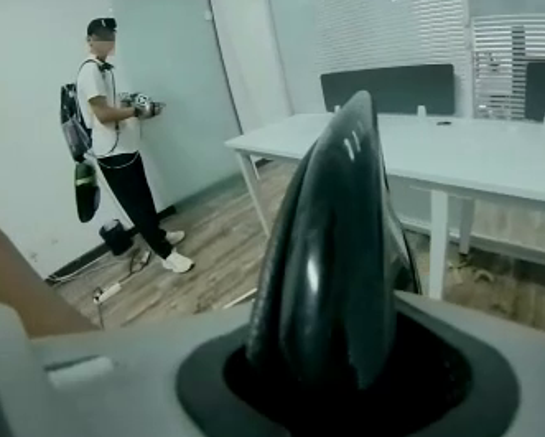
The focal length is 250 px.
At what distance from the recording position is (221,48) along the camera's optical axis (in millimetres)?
2092

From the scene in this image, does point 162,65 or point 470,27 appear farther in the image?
point 162,65

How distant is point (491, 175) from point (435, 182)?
0.485 feet

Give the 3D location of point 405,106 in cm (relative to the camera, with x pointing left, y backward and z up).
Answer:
(-62.3, -99.3, 53.8)

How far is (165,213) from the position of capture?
2.563 m

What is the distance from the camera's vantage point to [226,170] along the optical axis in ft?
9.205

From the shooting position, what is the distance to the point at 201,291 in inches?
63.70

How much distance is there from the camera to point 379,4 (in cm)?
82.6

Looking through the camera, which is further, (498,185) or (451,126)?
(451,126)

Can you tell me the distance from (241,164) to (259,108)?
861 mm

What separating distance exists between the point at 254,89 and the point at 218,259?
1.376m

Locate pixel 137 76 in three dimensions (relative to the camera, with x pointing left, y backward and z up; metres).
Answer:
(1.286, -2.023, 1.176)

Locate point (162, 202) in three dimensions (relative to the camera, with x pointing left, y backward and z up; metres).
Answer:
(1.087, -2.514, 0.136)

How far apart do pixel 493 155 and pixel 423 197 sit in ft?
2.494

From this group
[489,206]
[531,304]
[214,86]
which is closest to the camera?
[531,304]

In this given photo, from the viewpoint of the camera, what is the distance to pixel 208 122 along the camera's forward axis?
2.520 meters

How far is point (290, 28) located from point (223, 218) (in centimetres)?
162.4

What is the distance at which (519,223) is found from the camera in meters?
0.857

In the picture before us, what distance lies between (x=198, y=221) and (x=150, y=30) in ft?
5.905

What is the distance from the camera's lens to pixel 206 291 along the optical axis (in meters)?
1.606

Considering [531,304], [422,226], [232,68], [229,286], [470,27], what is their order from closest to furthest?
[470,27] → [531,304] → [422,226] → [229,286] → [232,68]

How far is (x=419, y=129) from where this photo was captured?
0.818 meters

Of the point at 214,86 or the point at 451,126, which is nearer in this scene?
the point at 451,126
